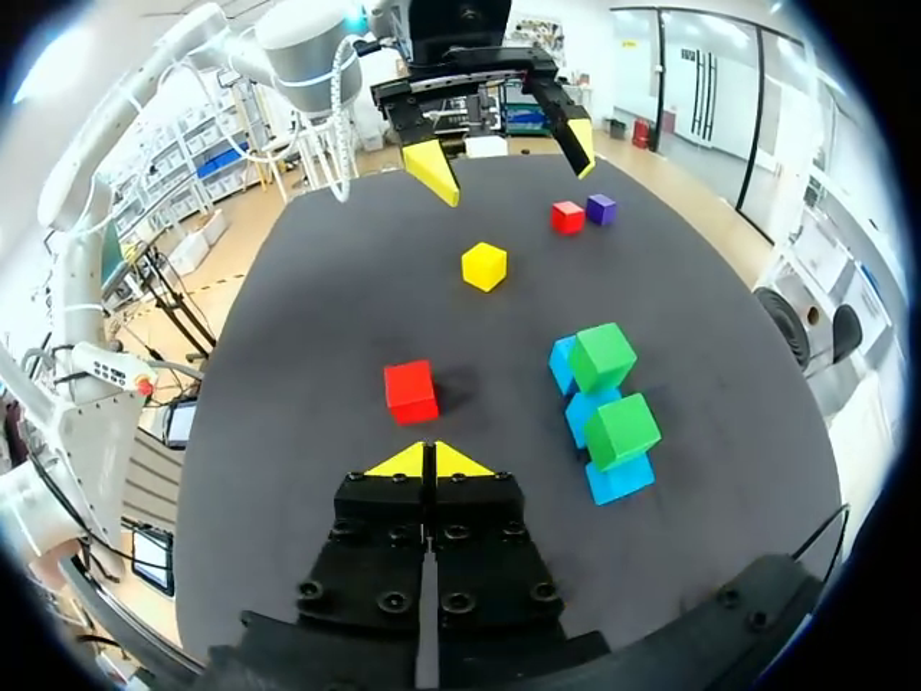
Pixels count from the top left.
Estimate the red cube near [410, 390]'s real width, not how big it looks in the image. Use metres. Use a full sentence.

The width of the red cube near [410, 390] is 0.030 m.

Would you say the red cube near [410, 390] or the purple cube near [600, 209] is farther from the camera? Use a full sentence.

When the red cube near [410, 390] and the purple cube near [600, 209] are compared by camera distance, the farther is the purple cube.

